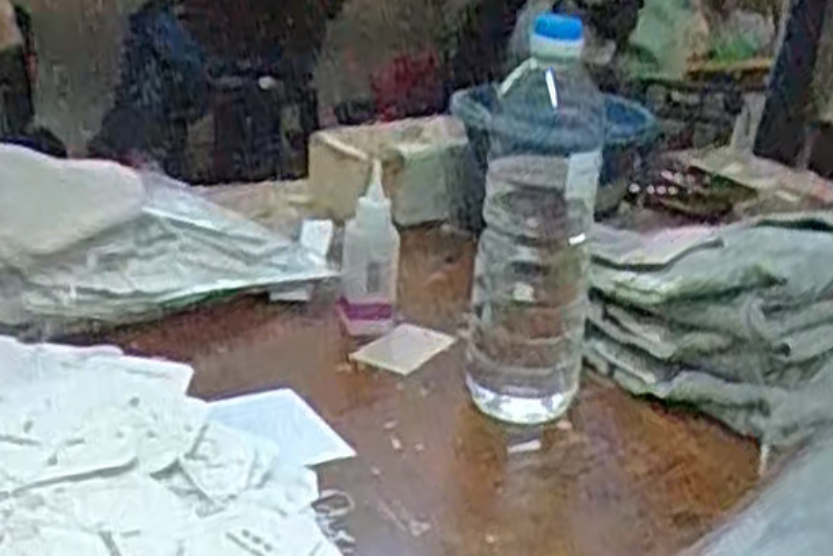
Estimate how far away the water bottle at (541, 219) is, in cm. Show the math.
Opposite edges: (557, 12), (516, 424)
Physical size ≈ 27.9 cm
Size in the image = √((557 − 516)² + (424 − 12)²) = 414 px
Focal length ≈ 1190 px
Depth = focal length × physical size ÷ size in the image = 1190 × 27.9 ÷ 414 = 80.2 cm
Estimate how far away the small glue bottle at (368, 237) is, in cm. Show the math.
Opposite edges: (377, 158), (365, 337)
Physical size ≈ 14.0 cm
Size in the image = √((377 − 365)² + (337 − 158)²) = 179 px
Depth = focal length × physical size ÷ size in the image = 1190 × 14.0 ÷ 179 = 93.1 cm
